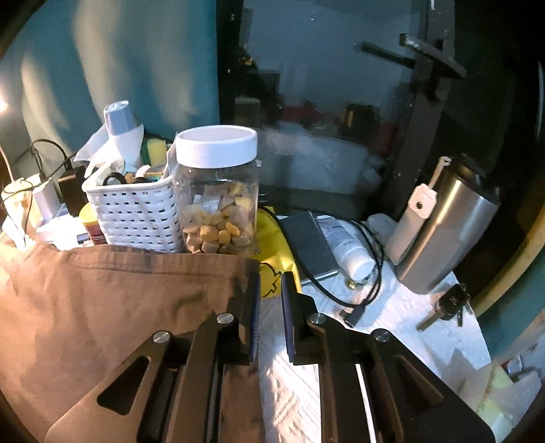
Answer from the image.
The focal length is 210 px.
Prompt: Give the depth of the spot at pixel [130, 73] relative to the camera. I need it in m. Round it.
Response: Roughly 0.13 m.

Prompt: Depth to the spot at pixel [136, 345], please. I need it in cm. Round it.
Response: I'd say 12 cm.

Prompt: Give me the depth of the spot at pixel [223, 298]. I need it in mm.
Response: Estimated at 163 mm.

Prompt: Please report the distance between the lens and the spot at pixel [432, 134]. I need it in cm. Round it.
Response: Somewhere near 24 cm.

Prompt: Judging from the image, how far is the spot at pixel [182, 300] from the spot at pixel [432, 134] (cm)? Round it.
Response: About 40 cm.

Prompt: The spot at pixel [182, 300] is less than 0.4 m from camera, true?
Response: yes

